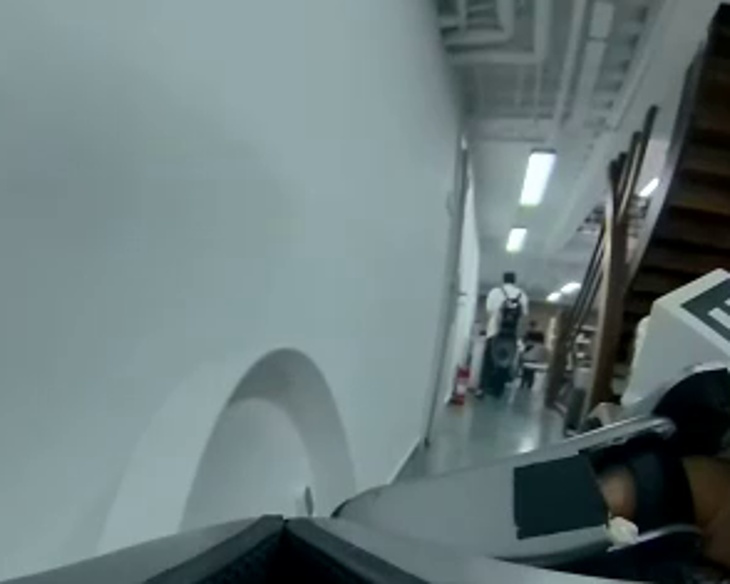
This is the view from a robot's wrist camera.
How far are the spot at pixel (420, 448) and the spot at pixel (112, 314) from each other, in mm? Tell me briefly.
Approximately 2303 millimeters.
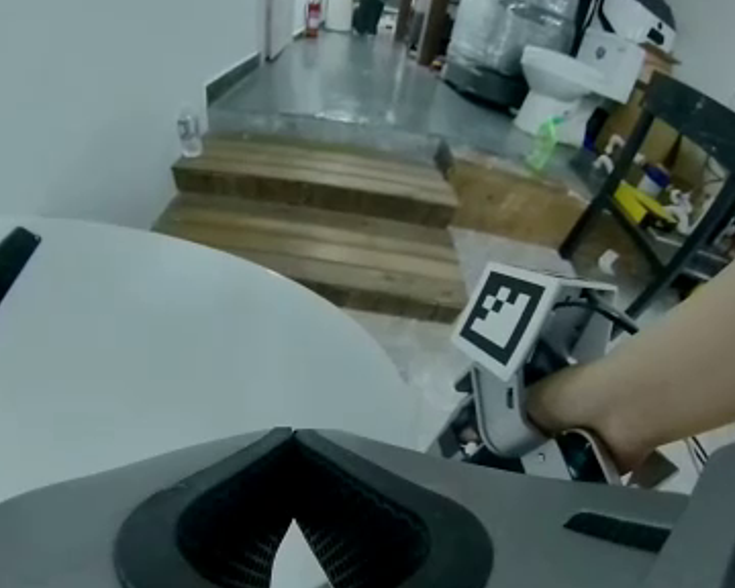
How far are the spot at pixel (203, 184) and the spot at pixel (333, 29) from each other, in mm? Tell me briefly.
Approximately 3829 millimeters.
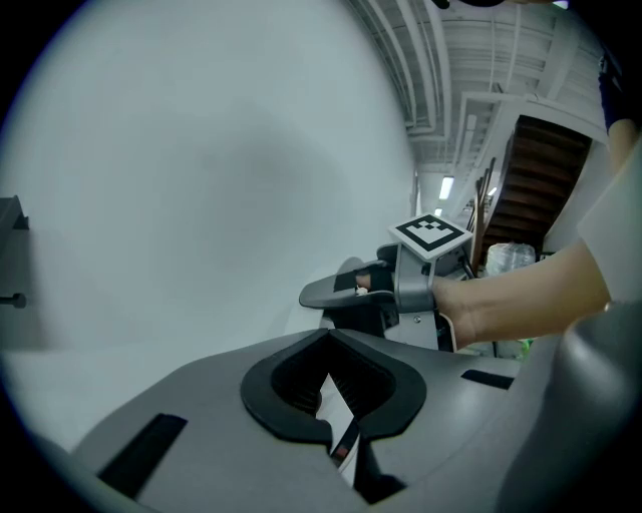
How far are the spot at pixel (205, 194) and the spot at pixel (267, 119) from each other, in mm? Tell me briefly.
Approximately 179 millimeters.
